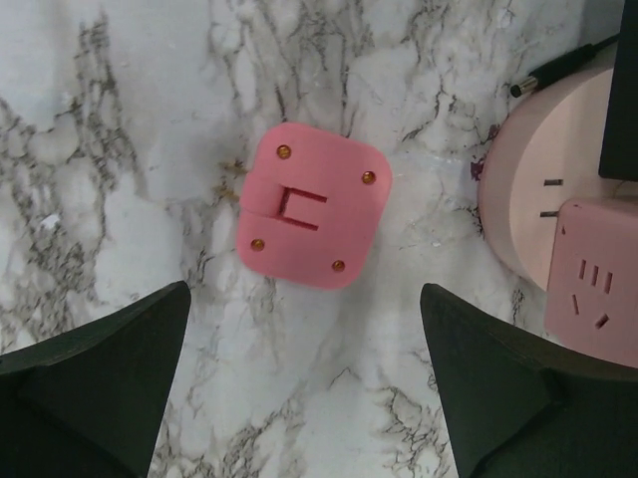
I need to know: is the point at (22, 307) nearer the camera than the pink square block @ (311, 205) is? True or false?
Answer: false
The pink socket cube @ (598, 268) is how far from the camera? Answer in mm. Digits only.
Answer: 133
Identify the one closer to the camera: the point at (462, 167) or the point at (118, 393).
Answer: point at (118, 393)
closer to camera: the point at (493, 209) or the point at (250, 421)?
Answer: point at (493, 209)
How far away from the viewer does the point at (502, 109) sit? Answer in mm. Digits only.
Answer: 171
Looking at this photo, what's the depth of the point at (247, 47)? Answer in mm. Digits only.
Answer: 160
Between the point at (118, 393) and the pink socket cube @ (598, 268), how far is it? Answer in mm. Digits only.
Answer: 154
